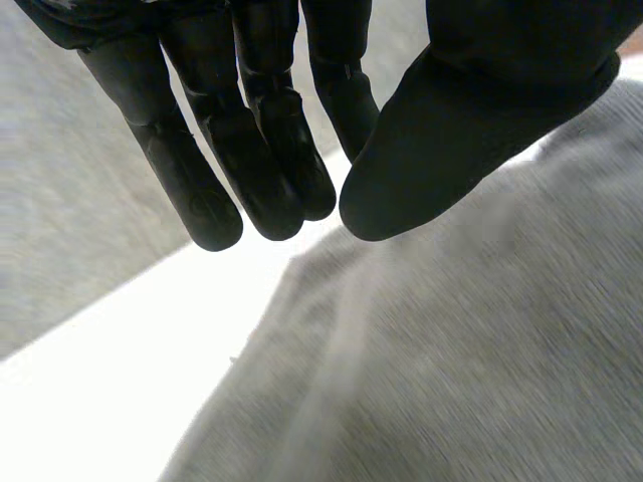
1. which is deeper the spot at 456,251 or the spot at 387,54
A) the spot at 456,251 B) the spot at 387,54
B
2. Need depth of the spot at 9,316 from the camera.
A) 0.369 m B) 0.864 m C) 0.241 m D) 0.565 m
D
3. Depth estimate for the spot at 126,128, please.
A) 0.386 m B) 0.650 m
B
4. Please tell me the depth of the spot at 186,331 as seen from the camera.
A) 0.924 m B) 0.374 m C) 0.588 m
B
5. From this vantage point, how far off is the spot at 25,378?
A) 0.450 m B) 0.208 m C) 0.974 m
A
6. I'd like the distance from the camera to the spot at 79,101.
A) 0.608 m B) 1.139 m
A
